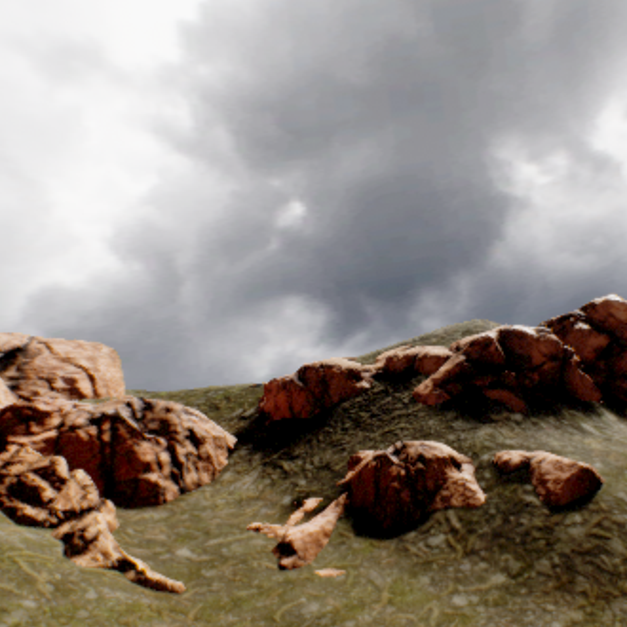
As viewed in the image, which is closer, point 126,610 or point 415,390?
point 126,610

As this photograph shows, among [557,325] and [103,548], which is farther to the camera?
[557,325]

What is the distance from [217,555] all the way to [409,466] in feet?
30.9

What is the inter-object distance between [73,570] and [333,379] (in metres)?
21.1

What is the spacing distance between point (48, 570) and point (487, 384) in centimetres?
2344

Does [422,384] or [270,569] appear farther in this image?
[422,384]

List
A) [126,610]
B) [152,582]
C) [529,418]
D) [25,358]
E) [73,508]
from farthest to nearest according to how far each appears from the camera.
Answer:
[25,358] → [529,418] → [73,508] → [152,582] → [126,610]

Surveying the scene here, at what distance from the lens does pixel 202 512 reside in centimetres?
3266

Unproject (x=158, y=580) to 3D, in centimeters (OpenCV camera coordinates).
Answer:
(-567, 1032, 2452)

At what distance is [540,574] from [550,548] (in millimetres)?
1387

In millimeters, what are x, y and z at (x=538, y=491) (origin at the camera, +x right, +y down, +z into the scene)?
(10202, 8117, 25937)

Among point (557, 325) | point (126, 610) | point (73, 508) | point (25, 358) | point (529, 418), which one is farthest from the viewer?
point (25, 358)

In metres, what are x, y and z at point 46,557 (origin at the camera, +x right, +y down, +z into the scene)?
(-9.58, 9.16, 24.51)

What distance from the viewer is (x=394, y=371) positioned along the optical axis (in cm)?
4077

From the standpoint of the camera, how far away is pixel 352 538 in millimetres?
27457

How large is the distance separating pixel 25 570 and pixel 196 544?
295 inches

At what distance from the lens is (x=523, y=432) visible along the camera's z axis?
103 feet

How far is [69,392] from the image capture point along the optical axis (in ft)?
218

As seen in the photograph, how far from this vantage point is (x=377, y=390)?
40183 millimetres

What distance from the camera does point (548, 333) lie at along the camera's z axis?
36598mm

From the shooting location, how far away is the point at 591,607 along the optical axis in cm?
1979

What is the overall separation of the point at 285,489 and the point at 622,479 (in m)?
17.6

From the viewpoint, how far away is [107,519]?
28.5m
